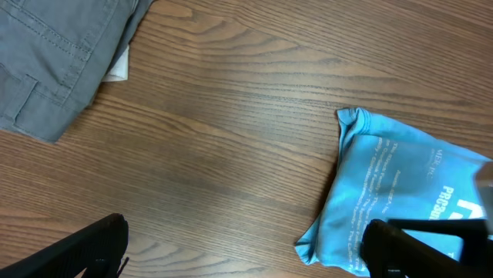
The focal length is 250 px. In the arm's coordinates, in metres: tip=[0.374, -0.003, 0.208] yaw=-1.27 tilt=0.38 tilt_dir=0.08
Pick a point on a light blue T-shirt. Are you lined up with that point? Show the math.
Light blue T-shirt: pixel (404, 180)
Spot straight below the gripper: (231, 151)
Error right in the picture ≈ 0.205 m
Error up in the picture ≈ -0.031 m
Picture right, in the arm's axes = (cos(yaw), sin(yaw)) = (cos(-1.27), sin(-1.27)) = (0.296, -0.955)
Picture up, in the arm's axes = (-sin(yaw), cos(yaw)) = (0.955, 0.296)
Move = error right × picture right + error up × picture up = 0.205 × (0.296, -0.955) + (-0.031) × (0.955, 0.296) = (0.031, -0.205) m
New position = tip + move = (0.374, -0.003) + (0.031, -0.205) = (0.405, -0.208) m
Distance to move = √(0.031² + (-0.205)²) = 0.207 m
Lined up (within 0.02 m)? 0.207 ≥ 0.02, so no
